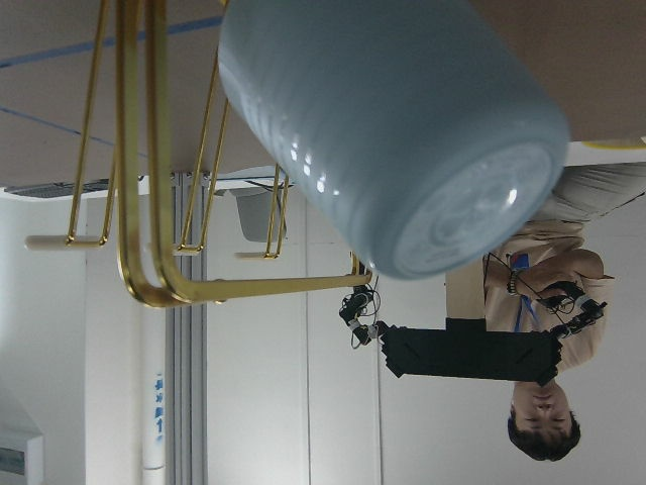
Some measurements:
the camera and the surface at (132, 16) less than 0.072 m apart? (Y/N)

N

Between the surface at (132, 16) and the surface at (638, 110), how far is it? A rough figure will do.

0.52 m

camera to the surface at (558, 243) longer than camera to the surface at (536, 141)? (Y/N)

Y

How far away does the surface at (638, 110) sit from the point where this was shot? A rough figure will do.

0.48 m

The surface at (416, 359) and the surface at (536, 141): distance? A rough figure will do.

1.16 m

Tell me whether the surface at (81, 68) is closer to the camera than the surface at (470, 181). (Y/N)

N

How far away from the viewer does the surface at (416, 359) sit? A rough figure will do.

1.24 m

